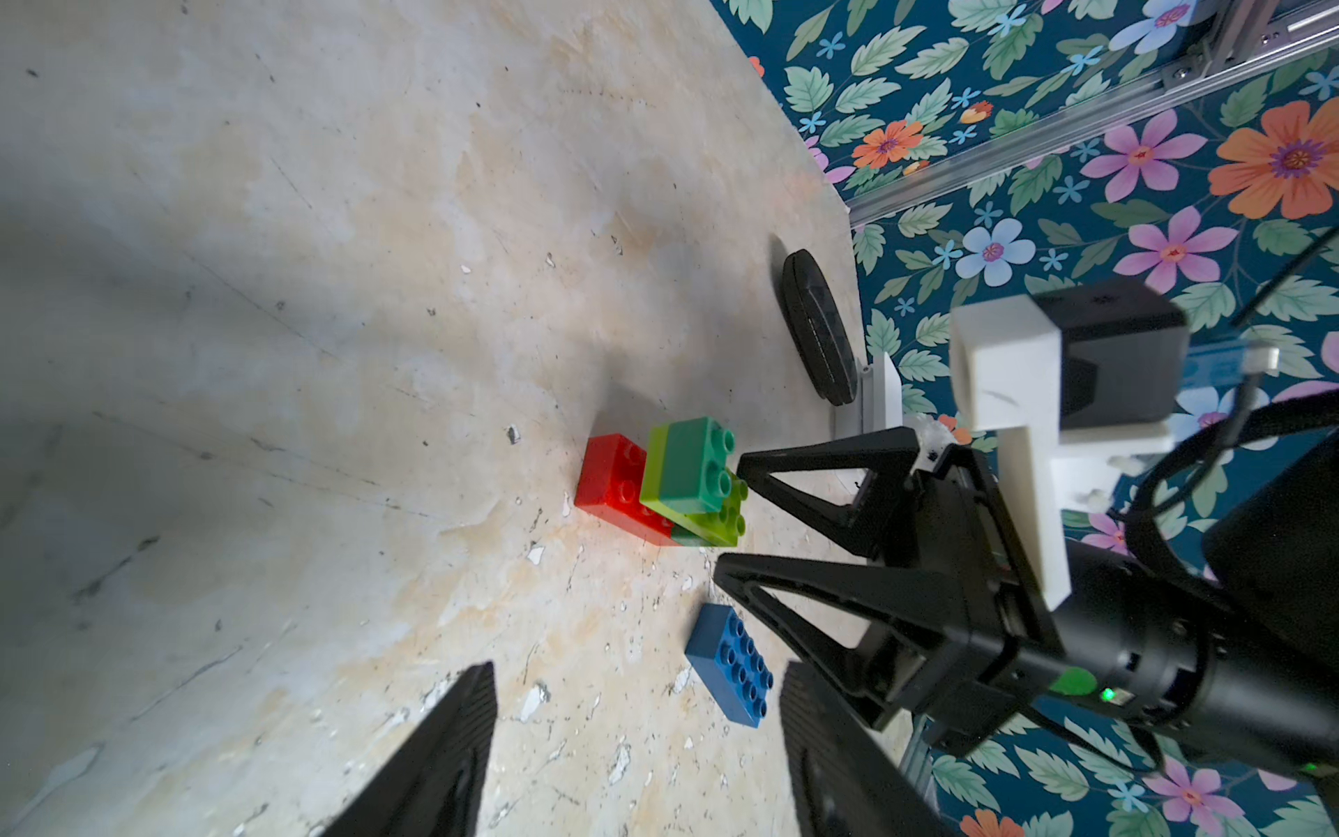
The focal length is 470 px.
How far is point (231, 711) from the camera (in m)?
0.114
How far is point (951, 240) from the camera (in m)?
0.720
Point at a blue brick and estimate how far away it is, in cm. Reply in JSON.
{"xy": [722, 655], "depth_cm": 24.8}
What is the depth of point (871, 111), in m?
0.608
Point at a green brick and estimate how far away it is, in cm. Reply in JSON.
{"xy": [685, 483], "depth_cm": 17.9}
